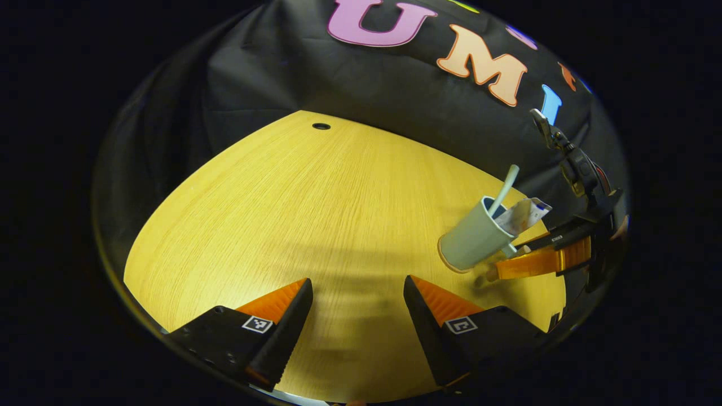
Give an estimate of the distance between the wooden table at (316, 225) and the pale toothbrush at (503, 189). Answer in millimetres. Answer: 272 mm
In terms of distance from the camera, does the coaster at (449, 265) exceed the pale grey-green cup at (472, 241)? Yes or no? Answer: Yes
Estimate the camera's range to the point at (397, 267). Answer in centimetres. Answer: 22.3 cm
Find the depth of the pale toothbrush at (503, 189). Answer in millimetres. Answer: 199 mm
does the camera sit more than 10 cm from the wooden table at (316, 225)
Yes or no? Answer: Yes
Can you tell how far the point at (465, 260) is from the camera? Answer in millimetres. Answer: 219 mm
